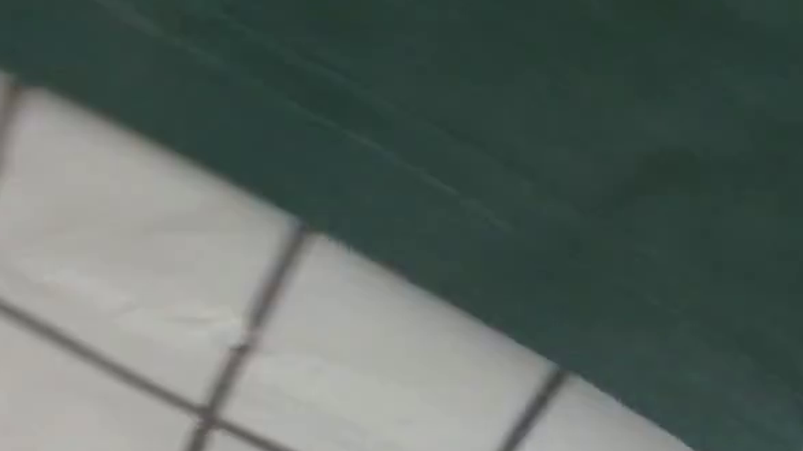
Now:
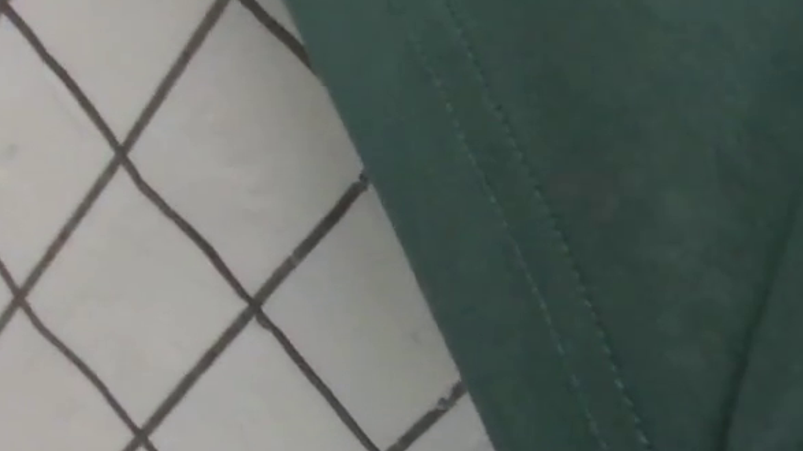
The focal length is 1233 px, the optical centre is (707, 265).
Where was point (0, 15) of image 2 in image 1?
out of view
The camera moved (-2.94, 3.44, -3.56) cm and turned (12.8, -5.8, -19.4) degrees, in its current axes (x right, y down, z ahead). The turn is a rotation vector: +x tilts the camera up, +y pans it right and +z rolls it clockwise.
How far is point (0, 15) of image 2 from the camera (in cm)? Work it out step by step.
In image 1: out of view, so can't triangulate
Depth ≈ 25.1 cm
